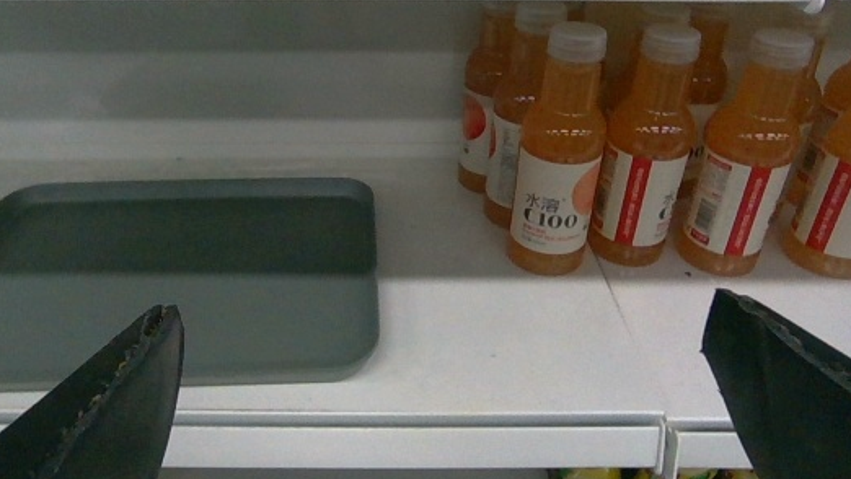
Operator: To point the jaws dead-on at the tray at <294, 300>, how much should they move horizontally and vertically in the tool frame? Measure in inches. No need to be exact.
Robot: In the gripper frame, pointing the fingers straight at the tray at <294, 300> calls for a shift of 3 in to the left and 10 in down.
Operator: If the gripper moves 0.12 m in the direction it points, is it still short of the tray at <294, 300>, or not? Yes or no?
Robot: yes
